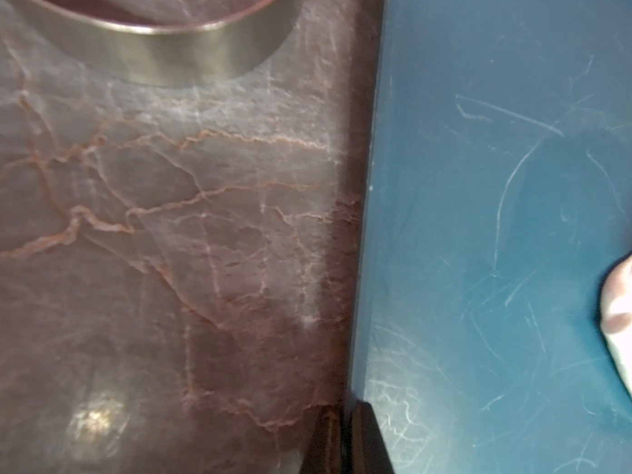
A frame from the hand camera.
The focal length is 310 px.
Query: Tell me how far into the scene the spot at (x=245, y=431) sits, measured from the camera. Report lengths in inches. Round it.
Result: 4 in
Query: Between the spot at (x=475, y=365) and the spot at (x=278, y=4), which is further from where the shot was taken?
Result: the spot at (x=475, y=365)
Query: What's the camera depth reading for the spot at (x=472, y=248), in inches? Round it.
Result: 4 in
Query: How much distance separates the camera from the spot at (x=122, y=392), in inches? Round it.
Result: 3 in
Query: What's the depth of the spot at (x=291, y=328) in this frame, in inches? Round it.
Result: 4 in
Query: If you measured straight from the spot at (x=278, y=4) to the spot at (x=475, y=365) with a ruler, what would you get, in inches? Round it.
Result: 5 in
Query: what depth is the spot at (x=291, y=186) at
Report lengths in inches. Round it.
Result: 4 in
